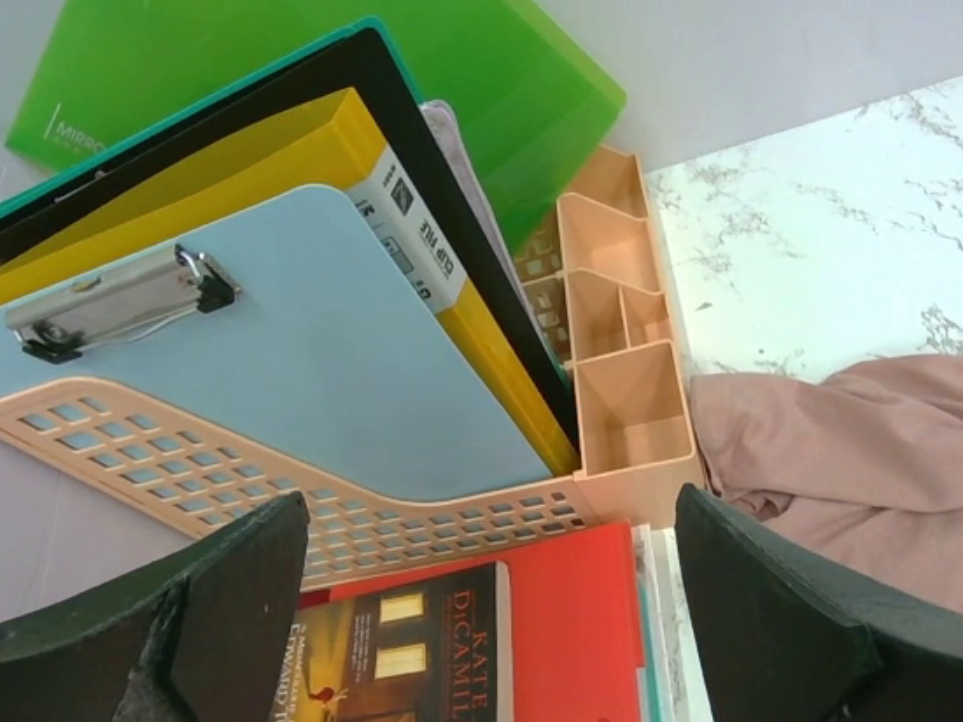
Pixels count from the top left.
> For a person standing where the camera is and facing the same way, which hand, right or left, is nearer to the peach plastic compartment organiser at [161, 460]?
left
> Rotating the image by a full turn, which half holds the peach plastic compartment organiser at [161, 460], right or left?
left
